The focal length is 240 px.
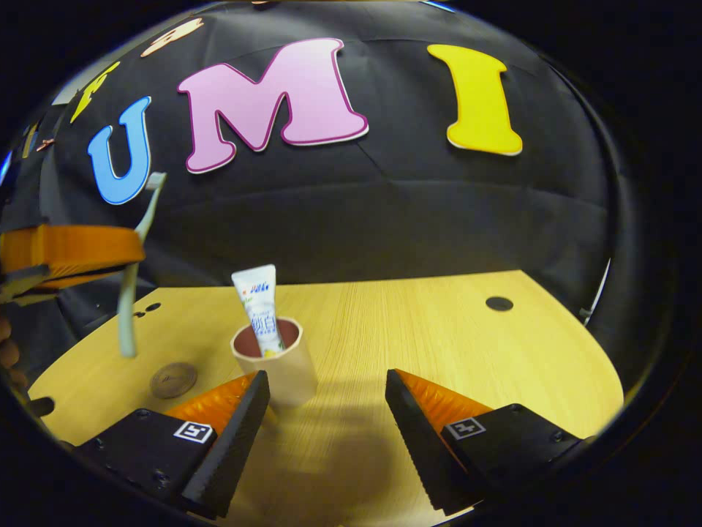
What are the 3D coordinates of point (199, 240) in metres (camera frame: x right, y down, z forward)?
(-0.365, -0.067, 0.482)

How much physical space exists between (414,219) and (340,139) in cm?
21.2

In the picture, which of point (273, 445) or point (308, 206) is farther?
point (308, 206)

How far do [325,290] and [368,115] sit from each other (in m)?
0.40

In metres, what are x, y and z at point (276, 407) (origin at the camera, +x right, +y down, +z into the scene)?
(-0.078, 0.184, 0.209)

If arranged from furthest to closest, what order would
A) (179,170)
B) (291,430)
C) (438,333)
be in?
(179,170), (438,333), (291,430)

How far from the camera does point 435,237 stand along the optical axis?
0.44m

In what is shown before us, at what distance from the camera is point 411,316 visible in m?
0.37

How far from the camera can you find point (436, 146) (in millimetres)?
347

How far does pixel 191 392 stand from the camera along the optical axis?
8.79 inches

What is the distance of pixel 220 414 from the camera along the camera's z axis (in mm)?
75

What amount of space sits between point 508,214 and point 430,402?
458mm

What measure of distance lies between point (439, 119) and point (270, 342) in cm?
45.6

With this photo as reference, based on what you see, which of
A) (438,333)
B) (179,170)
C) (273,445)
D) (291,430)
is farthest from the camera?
(179,170)

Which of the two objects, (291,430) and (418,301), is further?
(418,301)

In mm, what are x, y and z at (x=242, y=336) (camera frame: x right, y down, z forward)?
(-114, 89, 221)

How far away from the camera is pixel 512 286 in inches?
15.73

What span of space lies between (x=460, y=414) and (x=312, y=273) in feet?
1.52

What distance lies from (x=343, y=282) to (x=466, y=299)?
10.56 inches

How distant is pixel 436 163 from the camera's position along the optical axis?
1.194 feet

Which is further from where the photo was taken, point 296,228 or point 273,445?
point 296,228

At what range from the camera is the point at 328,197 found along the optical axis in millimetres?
412

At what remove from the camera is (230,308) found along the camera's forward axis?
461mm
